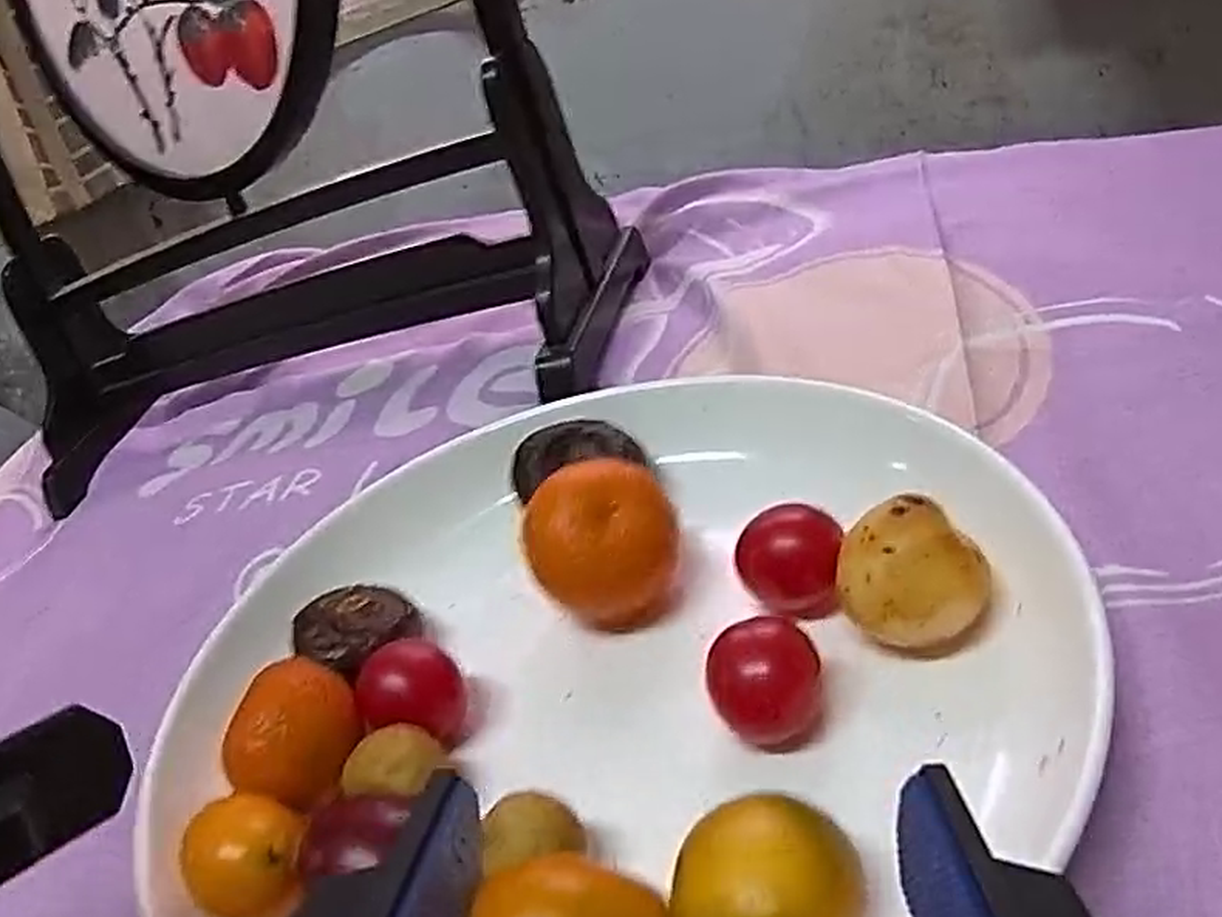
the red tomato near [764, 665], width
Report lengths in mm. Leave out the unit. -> 27
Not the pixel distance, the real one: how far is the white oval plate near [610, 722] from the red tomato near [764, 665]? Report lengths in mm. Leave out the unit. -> 52
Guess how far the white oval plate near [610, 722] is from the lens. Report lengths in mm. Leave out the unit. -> 249
